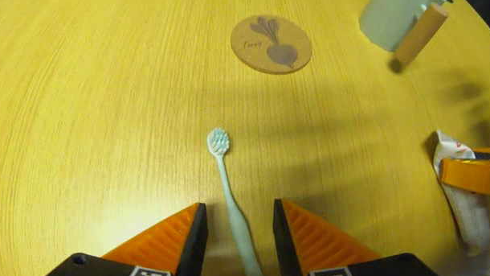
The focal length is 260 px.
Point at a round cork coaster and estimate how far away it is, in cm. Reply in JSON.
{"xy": [271, 43], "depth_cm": 25.2}
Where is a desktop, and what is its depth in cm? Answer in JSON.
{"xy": [68, 86], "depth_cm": 20.1}
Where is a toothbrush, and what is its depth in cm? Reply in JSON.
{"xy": [237, 223], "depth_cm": 15.3}
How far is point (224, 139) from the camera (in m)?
0.187
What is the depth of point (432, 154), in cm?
20.4
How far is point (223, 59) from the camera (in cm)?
23.8
